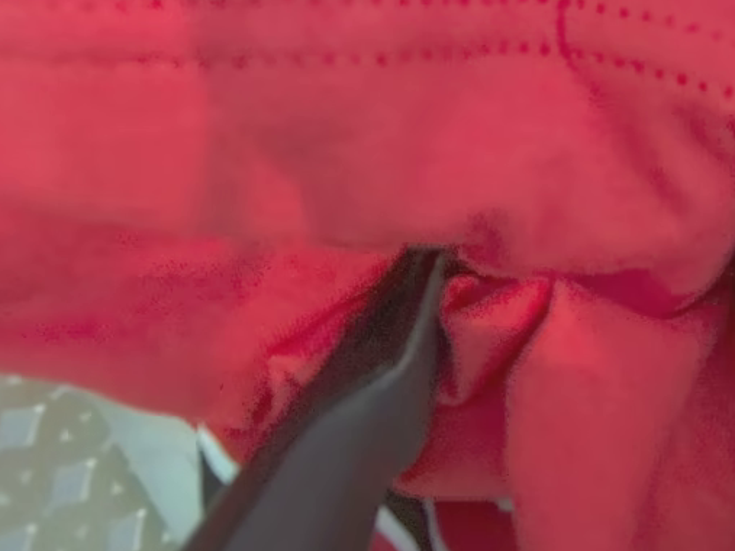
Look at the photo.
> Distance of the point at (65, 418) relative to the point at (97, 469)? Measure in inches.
0.4 inches
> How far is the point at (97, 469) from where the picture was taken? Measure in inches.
5.2 inches
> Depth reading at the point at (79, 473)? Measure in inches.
5.1 inches
